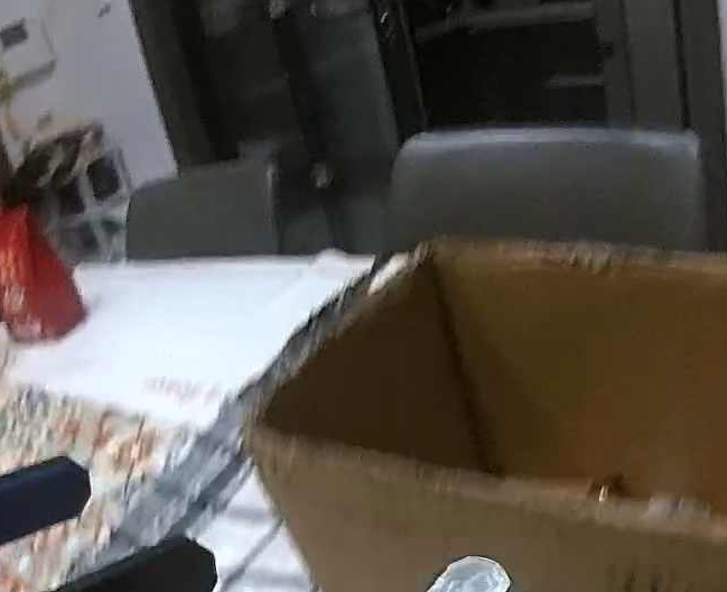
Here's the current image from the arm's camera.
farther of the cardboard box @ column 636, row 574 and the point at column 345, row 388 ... point at column 345, row 388
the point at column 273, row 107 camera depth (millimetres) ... 1961
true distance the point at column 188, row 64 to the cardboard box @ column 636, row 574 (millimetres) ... 2149
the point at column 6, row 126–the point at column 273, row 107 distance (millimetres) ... 1036
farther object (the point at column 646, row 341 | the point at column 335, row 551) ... point at column 646, row 341
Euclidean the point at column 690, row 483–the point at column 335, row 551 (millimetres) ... 186
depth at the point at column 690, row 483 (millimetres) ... 307
